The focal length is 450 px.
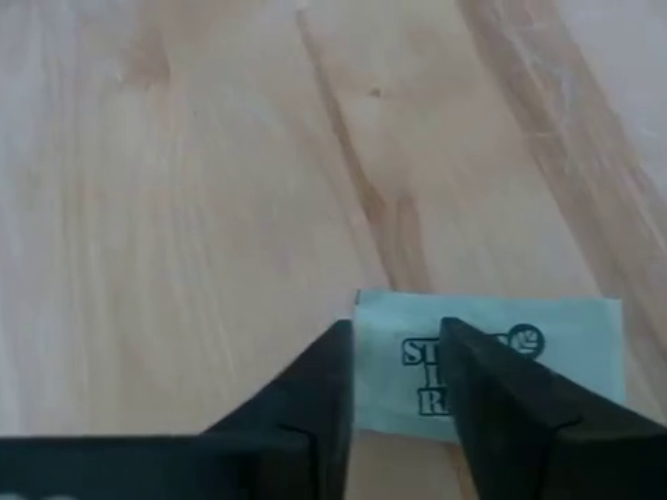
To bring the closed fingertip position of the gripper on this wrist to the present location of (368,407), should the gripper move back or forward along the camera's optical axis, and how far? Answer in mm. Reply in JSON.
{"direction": "back", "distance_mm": 19}

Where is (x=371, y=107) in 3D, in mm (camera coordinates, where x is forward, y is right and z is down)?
(108, 9, -34)

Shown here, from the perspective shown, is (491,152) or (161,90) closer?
(491,152)

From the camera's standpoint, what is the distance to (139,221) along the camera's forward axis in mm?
121

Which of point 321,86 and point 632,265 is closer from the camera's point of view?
point 632,265

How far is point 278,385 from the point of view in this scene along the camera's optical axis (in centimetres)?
7.2

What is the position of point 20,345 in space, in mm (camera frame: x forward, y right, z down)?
(122, -83, 25)

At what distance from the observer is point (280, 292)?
0.103 m

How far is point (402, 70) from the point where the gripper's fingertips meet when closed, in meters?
0.066

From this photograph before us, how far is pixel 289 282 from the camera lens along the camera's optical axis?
0.103m

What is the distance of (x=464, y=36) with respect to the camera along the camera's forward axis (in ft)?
0.364

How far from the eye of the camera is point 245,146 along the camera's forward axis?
4.51 inches

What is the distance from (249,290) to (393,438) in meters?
0.045

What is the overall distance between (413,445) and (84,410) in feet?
0.268

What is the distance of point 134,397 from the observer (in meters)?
0.111

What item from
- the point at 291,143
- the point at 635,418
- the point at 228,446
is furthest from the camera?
the point at 291,143

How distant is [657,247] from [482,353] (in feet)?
0.146

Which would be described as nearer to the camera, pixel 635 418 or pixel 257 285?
pixel 635 418

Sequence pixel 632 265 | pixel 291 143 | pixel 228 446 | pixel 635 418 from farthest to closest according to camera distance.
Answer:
pixel 291 143 > pixel 632 265 > pixel 635 418 > pixel 228 446

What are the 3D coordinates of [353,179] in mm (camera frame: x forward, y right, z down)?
(104, 5, -16)

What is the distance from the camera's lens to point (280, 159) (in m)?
0.110

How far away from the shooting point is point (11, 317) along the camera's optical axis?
4.89 inches

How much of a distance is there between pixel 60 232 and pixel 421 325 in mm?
101

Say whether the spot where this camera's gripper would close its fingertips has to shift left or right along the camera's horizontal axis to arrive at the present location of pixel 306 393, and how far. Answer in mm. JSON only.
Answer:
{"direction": "left", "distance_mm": 19}

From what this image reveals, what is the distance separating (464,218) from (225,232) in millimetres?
56

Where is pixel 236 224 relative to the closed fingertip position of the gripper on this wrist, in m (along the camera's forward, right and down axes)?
(0.000, -0.038, -0.026)

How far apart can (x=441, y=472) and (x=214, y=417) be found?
5.2 centimetres
